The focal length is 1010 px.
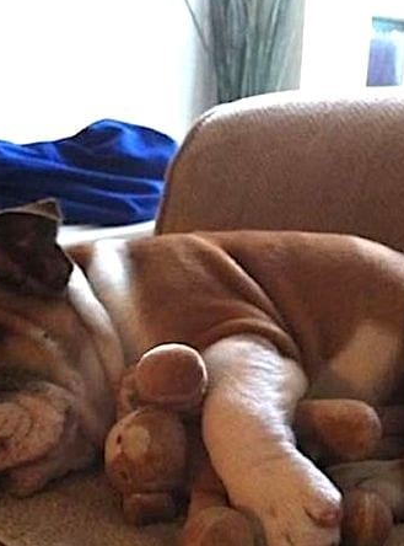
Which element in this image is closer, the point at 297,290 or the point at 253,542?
the point at 253,542

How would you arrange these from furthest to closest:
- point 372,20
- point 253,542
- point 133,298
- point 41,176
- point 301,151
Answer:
point 372,20
point 41,176
point 301,151
point 133,298
point 253,542

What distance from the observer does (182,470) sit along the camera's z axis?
90cm

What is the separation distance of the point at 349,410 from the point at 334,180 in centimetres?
40

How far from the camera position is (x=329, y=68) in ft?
8.13

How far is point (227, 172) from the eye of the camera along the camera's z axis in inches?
52.2

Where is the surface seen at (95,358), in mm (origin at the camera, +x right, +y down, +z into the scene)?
(-106, 85, 1004)

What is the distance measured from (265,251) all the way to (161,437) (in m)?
0.30

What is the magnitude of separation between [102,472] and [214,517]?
0.69 ft

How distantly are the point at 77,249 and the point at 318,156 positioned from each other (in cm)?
34

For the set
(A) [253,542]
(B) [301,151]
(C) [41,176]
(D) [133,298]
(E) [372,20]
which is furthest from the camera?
(E) [372,20]

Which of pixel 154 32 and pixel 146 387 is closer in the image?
pixel 146 387

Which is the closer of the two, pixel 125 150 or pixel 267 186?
pixel 267 186

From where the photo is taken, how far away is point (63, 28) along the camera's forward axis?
7.97 feet

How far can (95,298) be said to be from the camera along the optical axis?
1.05 meters

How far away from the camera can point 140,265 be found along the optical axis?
1089 mm

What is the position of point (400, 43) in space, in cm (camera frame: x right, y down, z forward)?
(44, -51, 226)

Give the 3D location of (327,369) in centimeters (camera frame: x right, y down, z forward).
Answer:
(13, 10, 106)

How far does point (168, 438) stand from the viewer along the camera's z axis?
89 cm

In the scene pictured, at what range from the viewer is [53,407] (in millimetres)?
934

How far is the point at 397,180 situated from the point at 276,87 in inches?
52.8

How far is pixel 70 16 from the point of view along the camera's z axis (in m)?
2.43

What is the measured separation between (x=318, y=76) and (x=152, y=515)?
1783 mm
